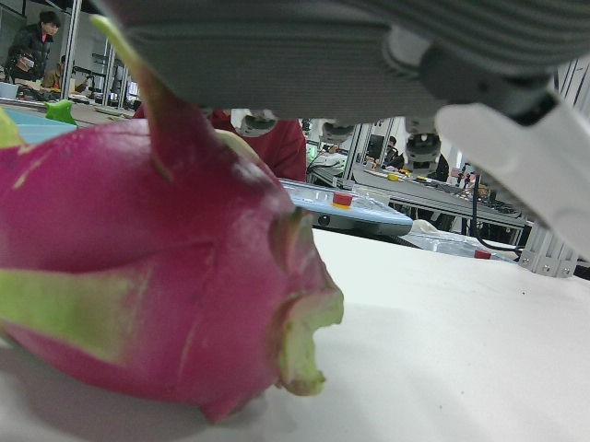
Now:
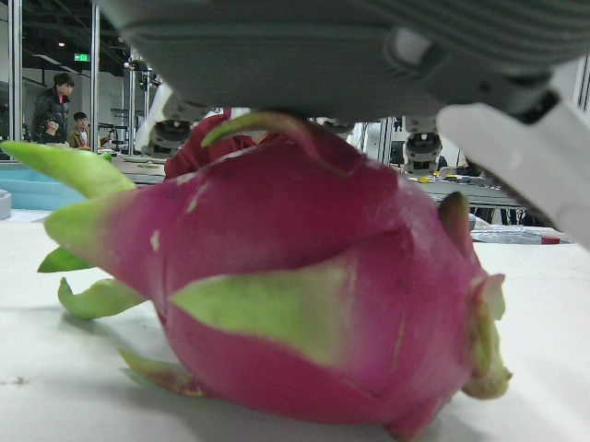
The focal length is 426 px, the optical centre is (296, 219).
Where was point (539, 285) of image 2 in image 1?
[437, 295]
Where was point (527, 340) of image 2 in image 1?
[394, 344]
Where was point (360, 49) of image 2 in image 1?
on the gripper
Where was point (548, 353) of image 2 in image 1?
[405, 358]
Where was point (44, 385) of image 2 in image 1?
out of view
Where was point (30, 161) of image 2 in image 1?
out of view
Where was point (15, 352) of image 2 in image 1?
out of view
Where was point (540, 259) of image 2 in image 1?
[455, 270]
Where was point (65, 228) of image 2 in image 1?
out of view
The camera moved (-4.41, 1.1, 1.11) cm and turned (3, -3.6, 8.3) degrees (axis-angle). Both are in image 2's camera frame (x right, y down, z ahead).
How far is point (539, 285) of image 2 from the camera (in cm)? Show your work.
Same point in image 1: (437, 295)
Lens distortion: small
Corrected for the turn = (437, 295) rotated by (-3, 3.6, -8.3) degrees = (480, 296)
Shift in x = 480 - 539 = -59 px
Pixels from centre = 480 - 296 = 184 px
Depth = (focal length * move right - pixels from centre * move ahead) / shift = (426 * (-4.41) - 184 * 1.11) / (-59) = (-1878.66 - 204.24) / (-59) = -2082.9 / (-59) = 35.3 cm
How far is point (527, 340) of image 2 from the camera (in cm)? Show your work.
Same point in image 1: (394, 344)
Lens distortion: small
Corrected for the turn = (394, 344) rotated by (-3, 3.6, -8.3) degrees = (444, 353)
Shift in x = 444 - 527 = -83 px
Pixels from centre = 444 - 296 = 148 px
Depth = (focal length * move right - pixels from centre * move ahead) / shift = (426 * (-4.41) - 148 * 1.11) / (-83) = (-1878.66 - 164.28) / (-83) = -2042.94 / (-83) = 24.6 cm
